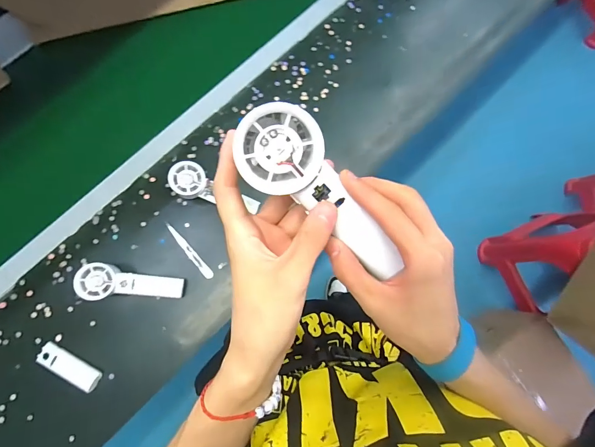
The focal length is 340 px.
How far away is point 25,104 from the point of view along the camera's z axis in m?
0.662

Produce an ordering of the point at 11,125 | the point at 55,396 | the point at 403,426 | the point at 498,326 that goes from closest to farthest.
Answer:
the point at 403,426 < the point at 55,396 < the point at 11,125 < the point at 498,326

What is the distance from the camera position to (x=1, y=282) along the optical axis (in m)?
0.558

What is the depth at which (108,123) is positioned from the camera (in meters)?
0.767

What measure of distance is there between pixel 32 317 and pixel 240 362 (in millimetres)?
524

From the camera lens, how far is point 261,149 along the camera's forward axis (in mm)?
226

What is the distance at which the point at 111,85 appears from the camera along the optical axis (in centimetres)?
73.9

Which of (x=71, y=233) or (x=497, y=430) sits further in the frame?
(x=71, y=233)

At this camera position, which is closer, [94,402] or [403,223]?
[403,223]

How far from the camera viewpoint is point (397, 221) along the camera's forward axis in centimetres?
22.5

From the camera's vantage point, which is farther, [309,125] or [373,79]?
[373,79]

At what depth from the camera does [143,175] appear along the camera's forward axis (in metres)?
0.610

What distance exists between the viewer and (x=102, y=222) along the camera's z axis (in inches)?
23.30

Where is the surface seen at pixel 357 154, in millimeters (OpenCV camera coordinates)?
(120, -139, 676)

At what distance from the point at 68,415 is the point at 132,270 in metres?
0.240

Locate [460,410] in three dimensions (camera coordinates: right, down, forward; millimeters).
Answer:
(123, 141, 254)

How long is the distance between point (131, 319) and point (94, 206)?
0.683ft

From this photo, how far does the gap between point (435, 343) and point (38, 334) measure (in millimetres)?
619

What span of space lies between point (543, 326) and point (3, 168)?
145.2cm

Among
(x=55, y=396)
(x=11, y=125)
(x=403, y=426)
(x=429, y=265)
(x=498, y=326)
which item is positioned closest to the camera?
(x=429, y=265)

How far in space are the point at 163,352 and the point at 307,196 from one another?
48.6cm

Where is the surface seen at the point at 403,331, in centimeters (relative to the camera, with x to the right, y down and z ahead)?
(7.6, 7.7, 24.2)

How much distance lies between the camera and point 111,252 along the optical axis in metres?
0.588
